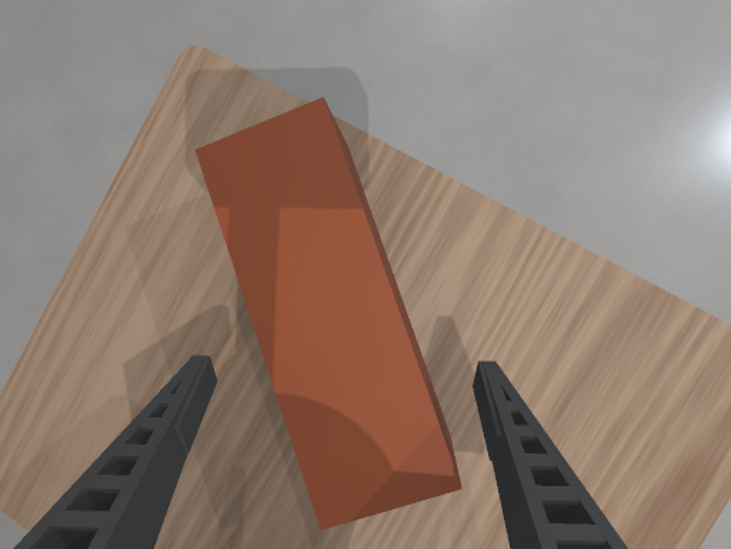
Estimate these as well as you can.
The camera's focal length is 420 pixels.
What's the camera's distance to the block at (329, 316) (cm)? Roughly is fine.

14 cm.

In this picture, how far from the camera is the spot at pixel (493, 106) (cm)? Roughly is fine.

19 cm.

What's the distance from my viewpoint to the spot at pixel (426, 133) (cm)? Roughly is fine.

19 cm.

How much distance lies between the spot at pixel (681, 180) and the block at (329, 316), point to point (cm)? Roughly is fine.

16 cm.

